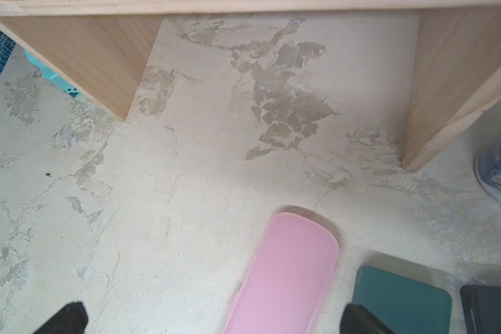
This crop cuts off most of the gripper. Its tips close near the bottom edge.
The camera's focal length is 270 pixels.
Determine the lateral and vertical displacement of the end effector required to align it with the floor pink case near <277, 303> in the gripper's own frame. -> To line the gripper up with the floor pink case near <277, 303> in its own frame, it should move 6.7 cm right and 16.0 cm down.
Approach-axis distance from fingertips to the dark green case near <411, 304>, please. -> Moving straight along its axis, the tool tip reaches the level of the dark green case near <411, 304> after 10.2 cm.
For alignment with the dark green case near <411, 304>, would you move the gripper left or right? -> Relative to the gripper, the dark green case near <411, 304> is on the right.
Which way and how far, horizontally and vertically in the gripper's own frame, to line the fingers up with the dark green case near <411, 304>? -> In the tool frame, pointing the fingers straight at the dark green case near <411, 304> calls for a shift of 17.4 cm right and 11.9 cm down.
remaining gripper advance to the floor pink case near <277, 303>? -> In the gripper's forward direction, the gap from the tips to the floor pink case near <277, 303> measures 13.5 cm.
